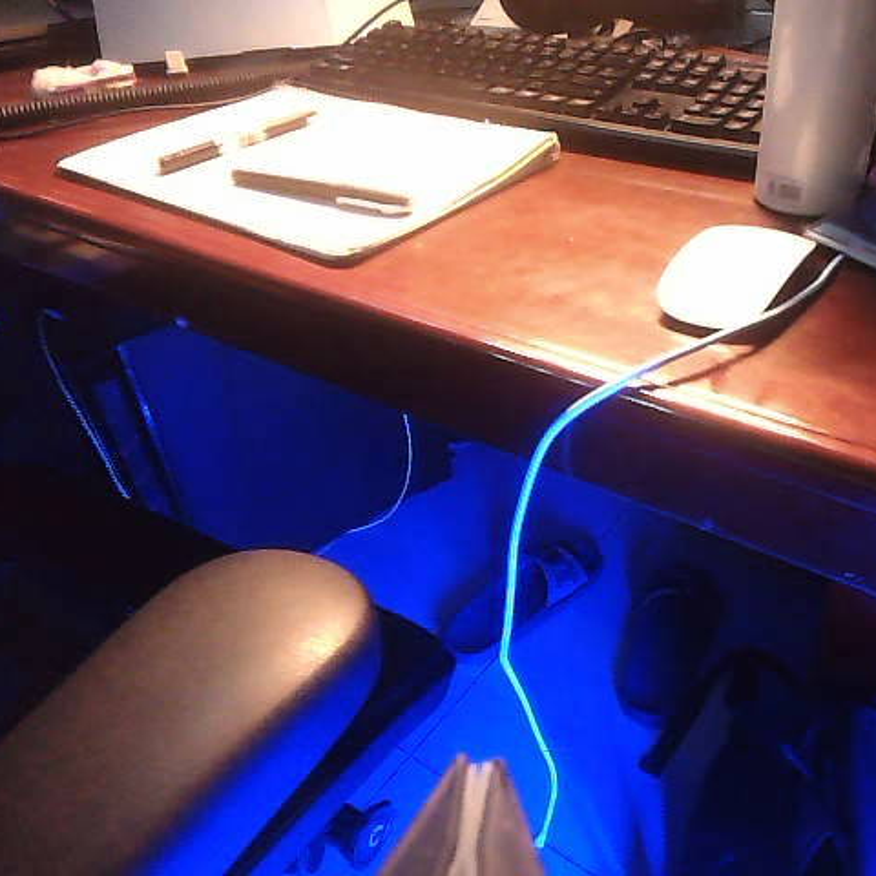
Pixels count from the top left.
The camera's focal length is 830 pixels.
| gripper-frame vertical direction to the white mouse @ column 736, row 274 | down |
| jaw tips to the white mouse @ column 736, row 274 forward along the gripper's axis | 35 centimetres |
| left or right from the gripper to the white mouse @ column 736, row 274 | right |
